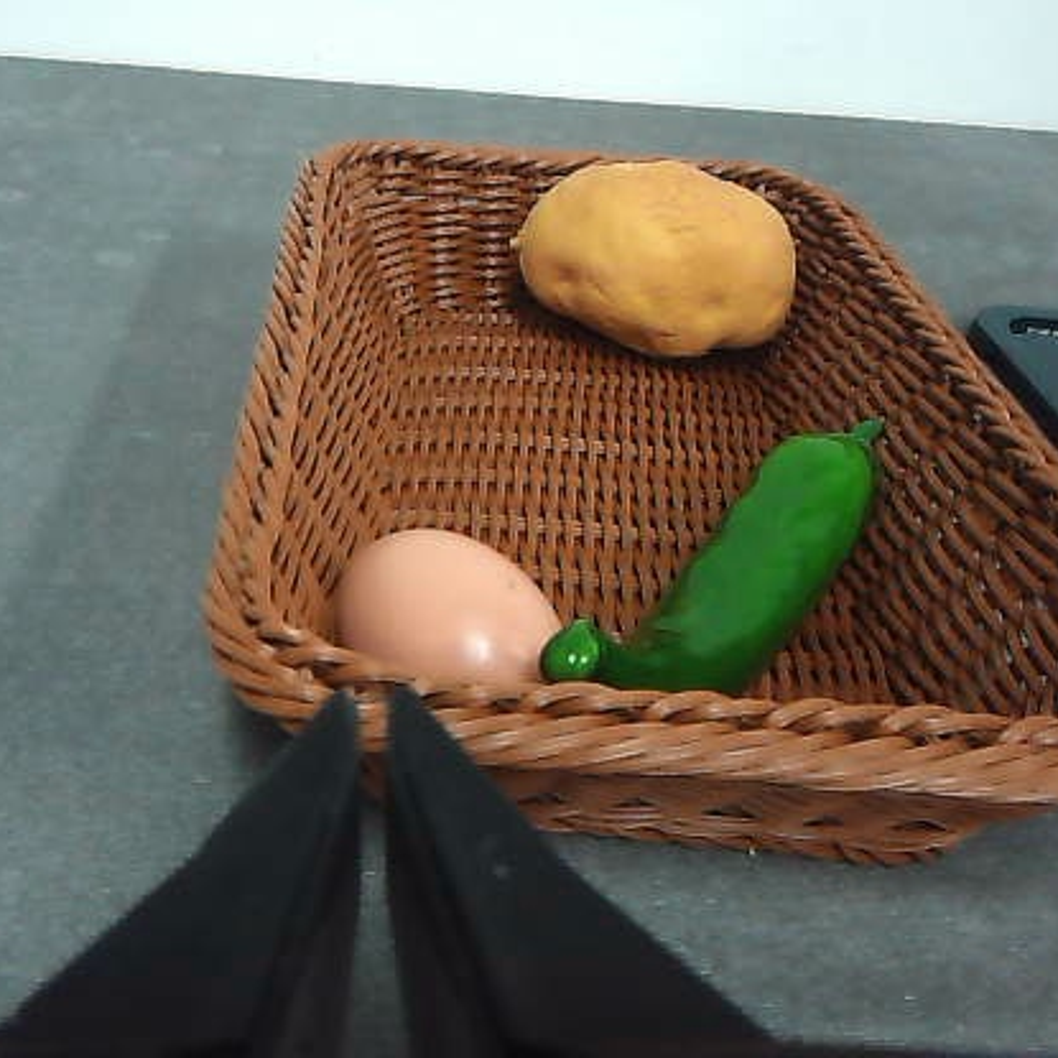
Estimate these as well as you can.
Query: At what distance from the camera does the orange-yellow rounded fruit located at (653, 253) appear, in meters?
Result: About 0.375 m
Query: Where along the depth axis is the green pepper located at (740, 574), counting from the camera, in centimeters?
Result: About 27.2 cm
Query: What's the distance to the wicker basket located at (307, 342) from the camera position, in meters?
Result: About 0.307 m
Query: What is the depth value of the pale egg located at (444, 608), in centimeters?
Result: About 24.4 cm
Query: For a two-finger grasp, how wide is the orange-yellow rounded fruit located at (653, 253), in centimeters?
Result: About 6.4 cm
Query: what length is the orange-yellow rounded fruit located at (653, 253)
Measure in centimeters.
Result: About 9.2 cm
